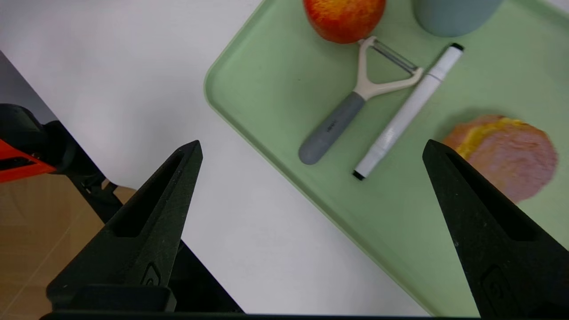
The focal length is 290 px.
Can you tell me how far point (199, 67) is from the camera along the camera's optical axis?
0.349 meters

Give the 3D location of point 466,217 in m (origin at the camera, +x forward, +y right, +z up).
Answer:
(0.087, 0.055, -0.017)

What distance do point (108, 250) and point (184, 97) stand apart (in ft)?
1.023

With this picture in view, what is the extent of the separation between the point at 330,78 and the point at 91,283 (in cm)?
28.4

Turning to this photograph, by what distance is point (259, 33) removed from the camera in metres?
0.330

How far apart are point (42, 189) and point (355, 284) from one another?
151.2 centimetres

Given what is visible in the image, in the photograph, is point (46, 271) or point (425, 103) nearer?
point (425, 103)

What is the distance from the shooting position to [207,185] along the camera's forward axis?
1.100 ft

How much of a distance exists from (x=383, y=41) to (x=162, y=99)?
26.7 centimetres

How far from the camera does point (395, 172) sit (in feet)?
0.922

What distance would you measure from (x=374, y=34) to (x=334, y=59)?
0.157 ft

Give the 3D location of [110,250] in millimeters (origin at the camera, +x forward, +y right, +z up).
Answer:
(68, -42, -21)

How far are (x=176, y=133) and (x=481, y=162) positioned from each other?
1.032 feet

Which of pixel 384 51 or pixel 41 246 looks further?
pixel 41 246

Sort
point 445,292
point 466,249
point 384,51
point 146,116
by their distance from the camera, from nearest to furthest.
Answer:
point 466,249 < point 445,292 < point 384,51 < point 146,116

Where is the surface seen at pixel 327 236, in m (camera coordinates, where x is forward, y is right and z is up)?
(0.295, 0.042, -0.076)

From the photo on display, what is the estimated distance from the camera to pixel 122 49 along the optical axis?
15.04 inches

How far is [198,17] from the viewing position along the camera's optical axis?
354 mm

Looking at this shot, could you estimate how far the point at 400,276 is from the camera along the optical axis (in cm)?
27.4

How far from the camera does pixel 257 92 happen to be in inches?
12.83

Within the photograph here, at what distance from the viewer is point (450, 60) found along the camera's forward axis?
0.262m

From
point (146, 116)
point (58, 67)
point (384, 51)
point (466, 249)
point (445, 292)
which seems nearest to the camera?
point (466, 249)

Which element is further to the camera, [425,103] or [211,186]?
[211,186]
